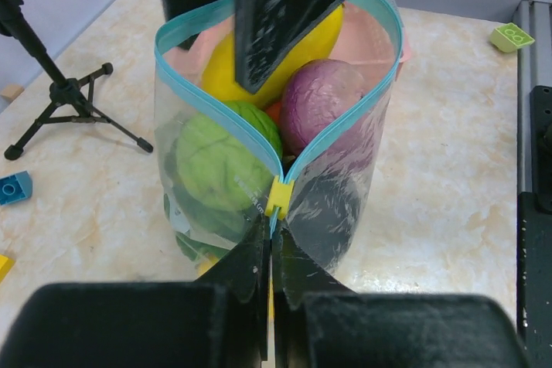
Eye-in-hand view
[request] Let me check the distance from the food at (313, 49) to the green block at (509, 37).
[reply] 0.453 m
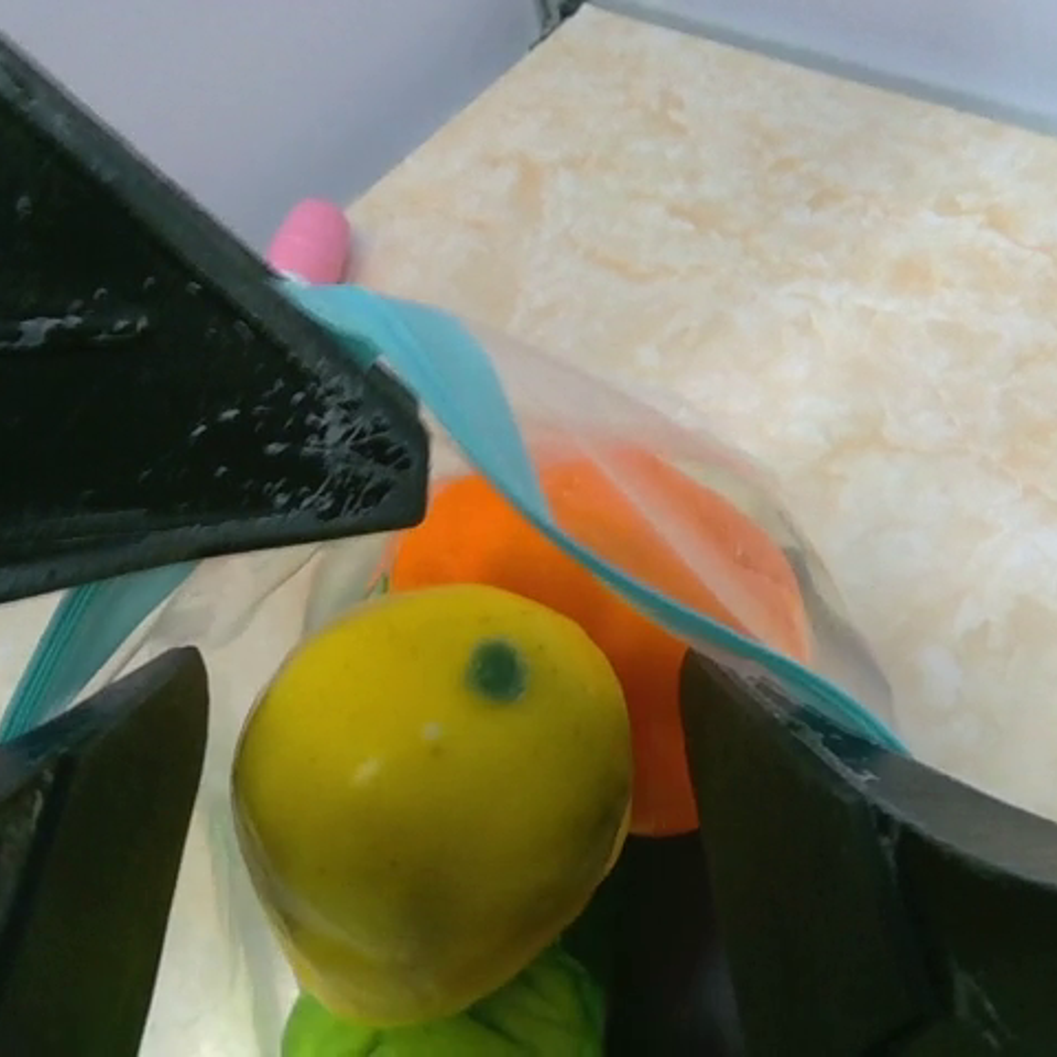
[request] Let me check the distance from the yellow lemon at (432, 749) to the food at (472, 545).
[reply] 0.060 m
